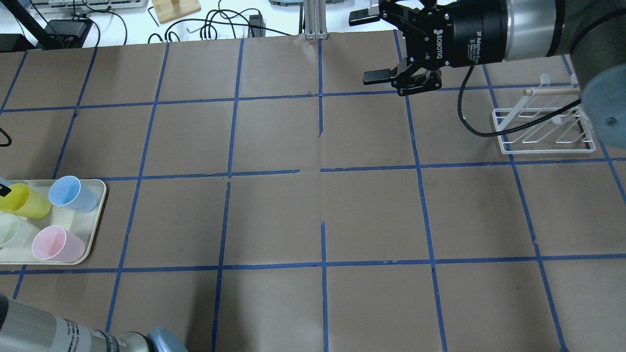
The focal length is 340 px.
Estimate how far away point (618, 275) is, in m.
0.744
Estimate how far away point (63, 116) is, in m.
1.001
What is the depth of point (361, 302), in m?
0.745
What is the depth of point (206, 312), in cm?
75.4
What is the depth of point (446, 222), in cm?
80.9
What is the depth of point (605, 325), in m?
0.707
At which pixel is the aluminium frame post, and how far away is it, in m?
(315, 15), 0.988 m
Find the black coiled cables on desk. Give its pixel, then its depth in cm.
(251, 17), 121.4 cm
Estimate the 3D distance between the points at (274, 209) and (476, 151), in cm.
53.7
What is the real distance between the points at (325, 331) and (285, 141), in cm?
48.0
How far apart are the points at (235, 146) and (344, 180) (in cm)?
31.0
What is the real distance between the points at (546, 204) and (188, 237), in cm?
86.2
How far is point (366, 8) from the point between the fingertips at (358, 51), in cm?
6.0
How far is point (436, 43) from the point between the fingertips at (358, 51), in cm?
9.9
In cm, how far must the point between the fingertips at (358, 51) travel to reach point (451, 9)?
12.1
